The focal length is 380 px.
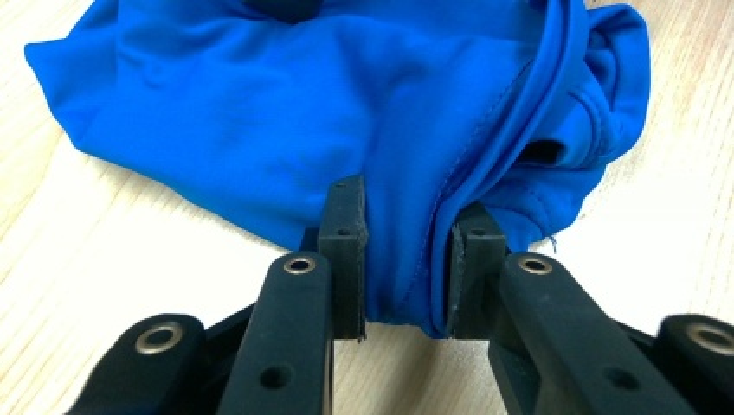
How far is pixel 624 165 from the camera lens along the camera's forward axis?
117mm

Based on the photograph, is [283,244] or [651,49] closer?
[283,244]

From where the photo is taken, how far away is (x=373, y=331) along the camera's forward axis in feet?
0.309

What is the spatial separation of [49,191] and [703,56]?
0.237 metres

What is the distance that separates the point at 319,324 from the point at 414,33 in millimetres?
85

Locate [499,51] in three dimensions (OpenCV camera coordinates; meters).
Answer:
(0.031, -0.037, 0.089)

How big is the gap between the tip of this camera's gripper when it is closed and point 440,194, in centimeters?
2.9

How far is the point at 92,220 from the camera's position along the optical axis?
126 millimetres

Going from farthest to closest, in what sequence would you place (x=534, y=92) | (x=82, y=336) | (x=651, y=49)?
(x=651, y=49) > (x=82, y=336) > (x=534, y=92)

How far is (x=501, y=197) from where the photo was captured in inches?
3.70

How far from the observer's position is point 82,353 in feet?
0.351

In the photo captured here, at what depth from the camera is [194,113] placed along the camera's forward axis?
0.111 metres

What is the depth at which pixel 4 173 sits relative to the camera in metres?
0.137

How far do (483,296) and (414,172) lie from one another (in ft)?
0.103

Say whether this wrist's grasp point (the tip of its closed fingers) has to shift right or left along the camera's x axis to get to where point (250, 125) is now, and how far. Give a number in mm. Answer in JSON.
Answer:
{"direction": "left", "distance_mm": 44}

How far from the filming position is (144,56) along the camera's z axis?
125 mm

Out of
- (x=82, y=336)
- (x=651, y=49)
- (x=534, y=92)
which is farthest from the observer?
(x=651, y=49)

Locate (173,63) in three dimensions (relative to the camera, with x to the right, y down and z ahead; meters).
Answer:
(-0.065, -0.049, 0.127)

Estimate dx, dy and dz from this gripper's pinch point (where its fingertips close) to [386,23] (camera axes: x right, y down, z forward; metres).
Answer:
(-0.004, -0.058, 0.002)

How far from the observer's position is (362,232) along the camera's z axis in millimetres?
81

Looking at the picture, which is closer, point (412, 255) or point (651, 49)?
point (412, 255)

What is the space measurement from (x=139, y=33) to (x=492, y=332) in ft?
0.457

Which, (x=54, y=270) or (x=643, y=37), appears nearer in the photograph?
(x=643, y=37)

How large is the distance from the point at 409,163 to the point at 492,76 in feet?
0.089

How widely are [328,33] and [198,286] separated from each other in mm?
90

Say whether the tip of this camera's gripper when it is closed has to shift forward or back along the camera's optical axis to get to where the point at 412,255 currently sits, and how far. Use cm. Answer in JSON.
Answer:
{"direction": "back", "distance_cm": 2.7}

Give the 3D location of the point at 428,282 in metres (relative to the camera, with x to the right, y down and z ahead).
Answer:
(0.014, 0.017, 0.087)
